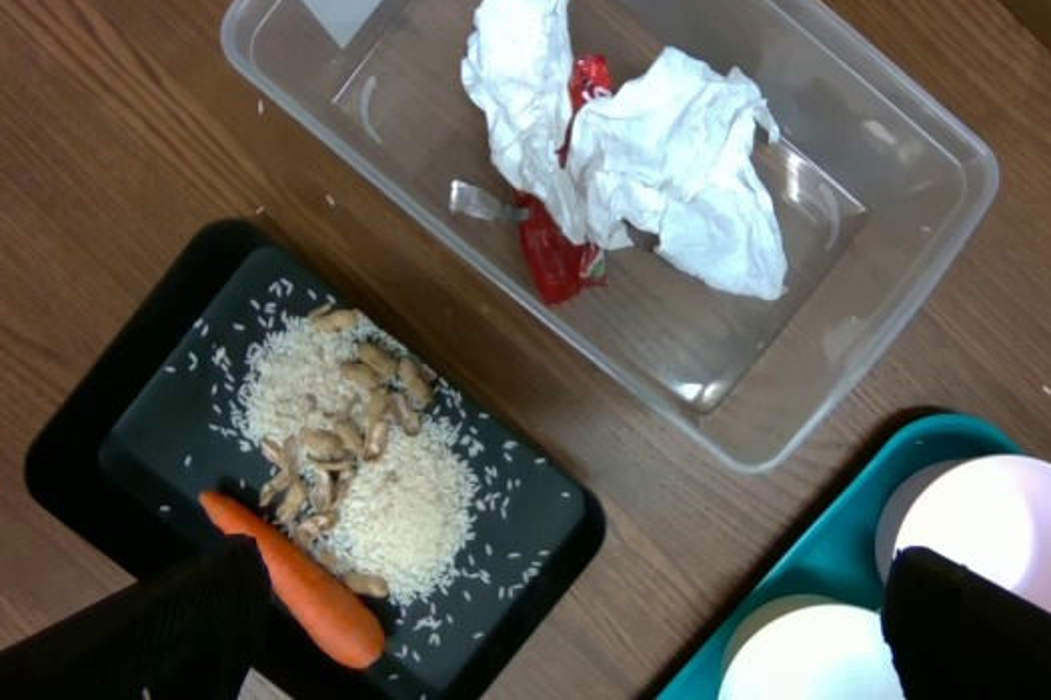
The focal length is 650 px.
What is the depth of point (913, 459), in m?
0.382
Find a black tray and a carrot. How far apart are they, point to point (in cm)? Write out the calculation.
Black tray: pixel (111, 481), depth ≈ 37.3 cm
Carrot: pixel (339, 621), depth ≈ 35.8 cm
Difference in the image plane ≈ 15.7 cm
Depth difference = 37.3 − 35.8 = 1.5 cm
Distance = √(difference in the image plane² + depth difference²) = √(15.7² + 1.5²) = 15.8 cm
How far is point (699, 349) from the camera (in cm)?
38.4
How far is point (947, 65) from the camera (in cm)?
38.6
